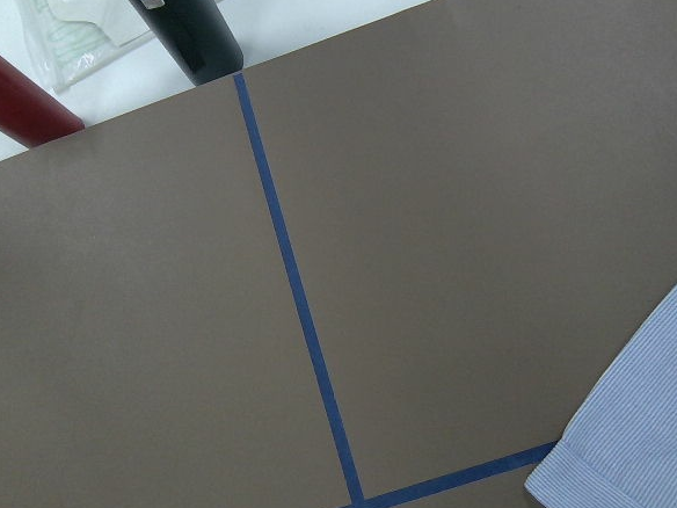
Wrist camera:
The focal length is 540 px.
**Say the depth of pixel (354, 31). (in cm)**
51.0

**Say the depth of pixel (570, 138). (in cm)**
44.8

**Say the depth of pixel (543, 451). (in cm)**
39.1

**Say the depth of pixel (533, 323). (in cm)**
41.5

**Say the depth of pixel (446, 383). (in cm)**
41.5

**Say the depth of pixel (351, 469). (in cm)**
41.0

